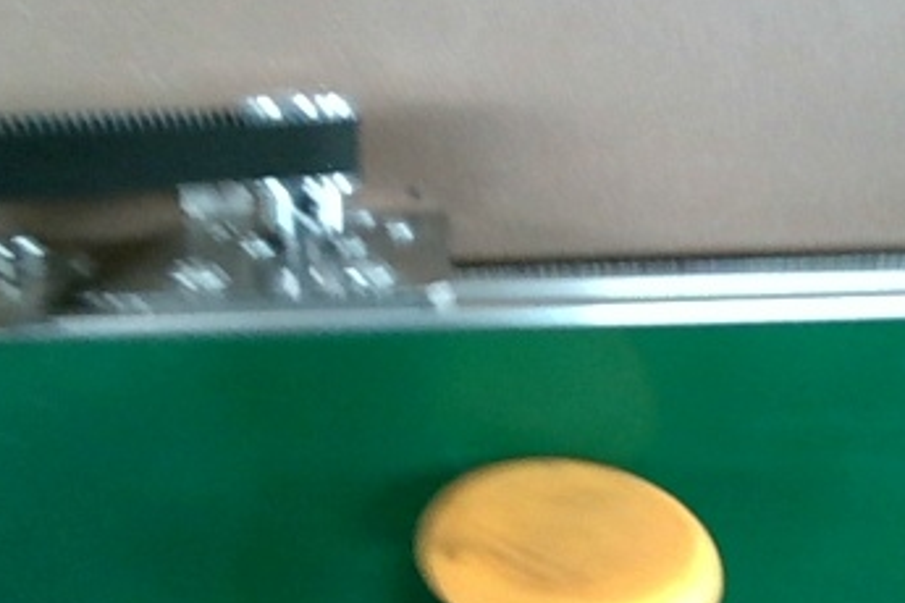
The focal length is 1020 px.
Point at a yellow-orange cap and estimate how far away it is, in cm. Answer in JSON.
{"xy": [570, 557], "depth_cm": 13.8}
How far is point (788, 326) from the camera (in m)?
0.145
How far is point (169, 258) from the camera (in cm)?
15.9
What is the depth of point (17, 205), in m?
0.151
